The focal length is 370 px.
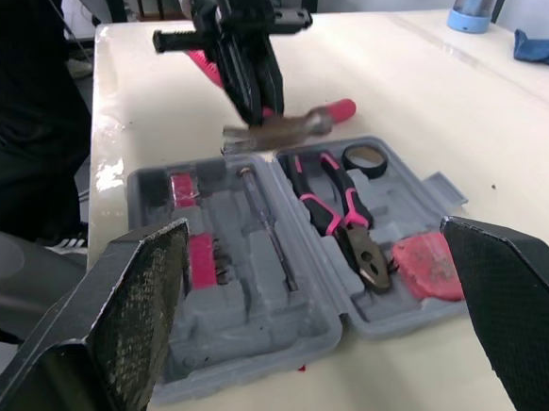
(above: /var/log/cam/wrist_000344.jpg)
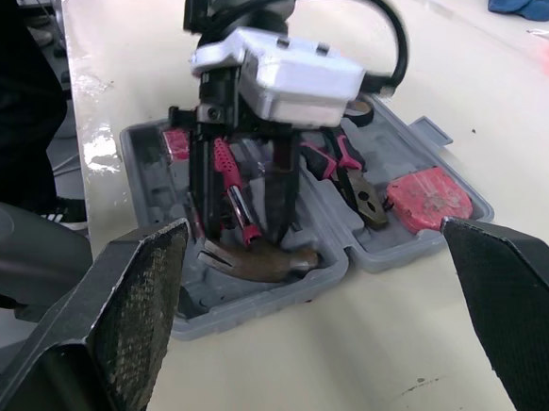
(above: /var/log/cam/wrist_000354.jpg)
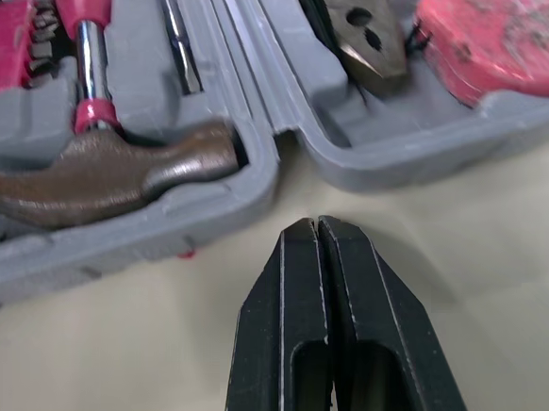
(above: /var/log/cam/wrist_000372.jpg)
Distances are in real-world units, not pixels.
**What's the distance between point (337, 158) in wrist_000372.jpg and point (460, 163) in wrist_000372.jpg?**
~38 mm

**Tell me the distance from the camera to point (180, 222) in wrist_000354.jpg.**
~96 mm

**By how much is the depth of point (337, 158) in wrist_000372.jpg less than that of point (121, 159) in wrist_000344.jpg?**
281 mm

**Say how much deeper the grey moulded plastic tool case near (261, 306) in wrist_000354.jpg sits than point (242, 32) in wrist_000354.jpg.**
~51 mm

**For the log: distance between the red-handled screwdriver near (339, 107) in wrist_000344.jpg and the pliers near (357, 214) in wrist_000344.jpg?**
~174 mm

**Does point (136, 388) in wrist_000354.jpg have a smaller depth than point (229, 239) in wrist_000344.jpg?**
yes

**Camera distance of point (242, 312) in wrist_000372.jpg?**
~63 mm

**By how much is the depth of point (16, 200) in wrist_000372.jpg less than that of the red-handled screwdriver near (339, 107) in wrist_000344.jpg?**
323 mm

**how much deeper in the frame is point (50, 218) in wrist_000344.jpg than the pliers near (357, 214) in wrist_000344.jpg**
~638 mm

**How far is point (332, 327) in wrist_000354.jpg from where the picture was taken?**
~231 mm

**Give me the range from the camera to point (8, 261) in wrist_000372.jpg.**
~88 mm

